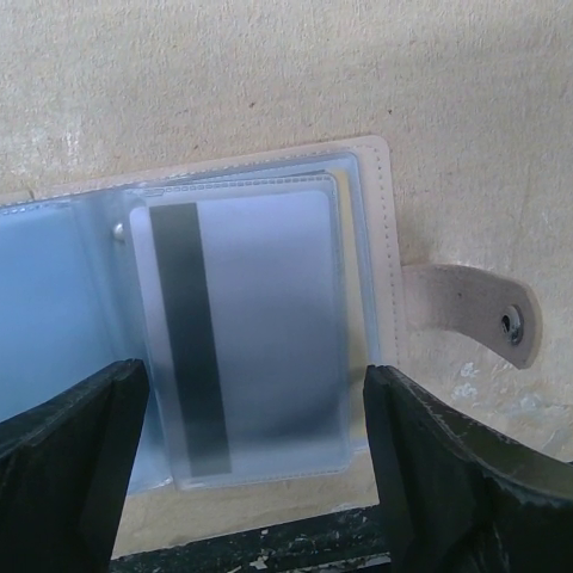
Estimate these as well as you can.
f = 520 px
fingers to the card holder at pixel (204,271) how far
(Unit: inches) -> 1.3 inches
